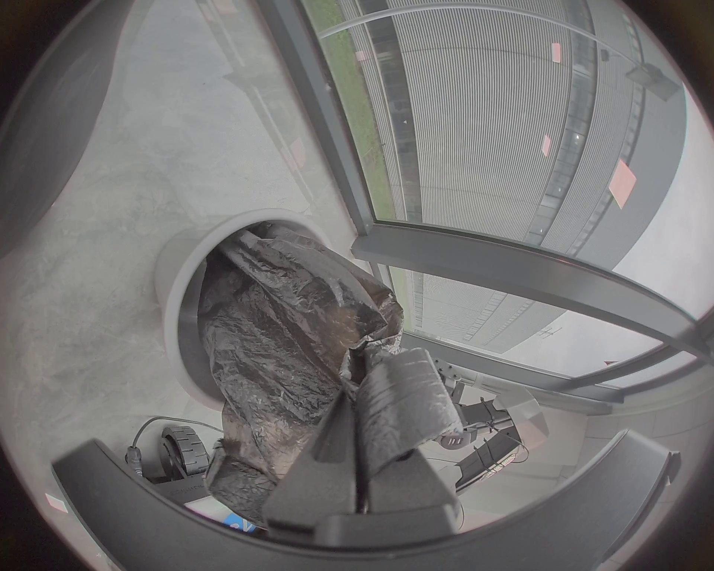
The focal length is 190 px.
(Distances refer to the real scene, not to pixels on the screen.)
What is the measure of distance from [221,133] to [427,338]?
199.4 cm

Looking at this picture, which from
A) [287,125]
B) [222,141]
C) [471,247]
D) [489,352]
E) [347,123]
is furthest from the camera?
[489,352]

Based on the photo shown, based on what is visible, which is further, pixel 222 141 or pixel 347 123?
pixel 347 123

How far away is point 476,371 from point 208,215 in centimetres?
221.5

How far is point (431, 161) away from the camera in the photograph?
1.546 feet

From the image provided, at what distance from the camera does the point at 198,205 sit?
266mm

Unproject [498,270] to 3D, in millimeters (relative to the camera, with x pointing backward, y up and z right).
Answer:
(-533, 53, 447)

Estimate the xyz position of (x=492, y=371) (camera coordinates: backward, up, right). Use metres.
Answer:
(-1.533, -0.805, 1.286)

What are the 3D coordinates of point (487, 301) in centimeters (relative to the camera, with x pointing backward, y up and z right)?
(-95.9, -8.1, 72.5)

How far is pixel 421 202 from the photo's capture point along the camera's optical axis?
61.3 centimetres

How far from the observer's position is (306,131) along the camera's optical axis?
0.412 metres

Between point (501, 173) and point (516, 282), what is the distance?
32.8cm

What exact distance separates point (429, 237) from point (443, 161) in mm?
272

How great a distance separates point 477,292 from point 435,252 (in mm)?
489

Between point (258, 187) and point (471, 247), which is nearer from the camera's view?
point (258, 187)

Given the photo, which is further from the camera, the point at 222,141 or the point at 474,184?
the point at 474,184

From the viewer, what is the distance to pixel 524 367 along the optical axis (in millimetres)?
1414

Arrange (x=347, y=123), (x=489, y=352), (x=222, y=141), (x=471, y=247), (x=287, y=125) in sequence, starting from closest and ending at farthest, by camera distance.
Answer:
1. (x=222, y=141)
2. (x=287, y=125)
3. (x=347, y=123)
4. (x=471, y=247)
5. (x=489, y=352)

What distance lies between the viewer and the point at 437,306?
3.991 feet

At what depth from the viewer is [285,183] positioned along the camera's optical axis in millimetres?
418

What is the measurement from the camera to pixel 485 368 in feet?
5.225

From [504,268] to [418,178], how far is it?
39.5 cm

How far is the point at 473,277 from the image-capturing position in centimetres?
57.0
